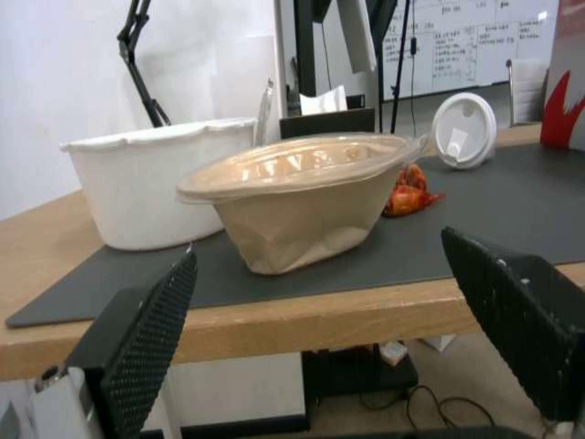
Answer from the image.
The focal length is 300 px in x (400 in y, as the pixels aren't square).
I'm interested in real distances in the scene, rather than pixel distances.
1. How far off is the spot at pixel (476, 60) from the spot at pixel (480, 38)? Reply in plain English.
Roughly 12.5 cm in a straight line.
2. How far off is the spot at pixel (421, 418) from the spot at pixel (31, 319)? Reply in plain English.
Roughly 117.2 cm in a straight line.
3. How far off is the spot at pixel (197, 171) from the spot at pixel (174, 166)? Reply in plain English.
Roughly 4.7 cm in a straight line.
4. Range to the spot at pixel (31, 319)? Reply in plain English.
About 22.3 cm from the camera.
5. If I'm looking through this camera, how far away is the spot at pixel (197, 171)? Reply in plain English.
Close to 25.4 cm.
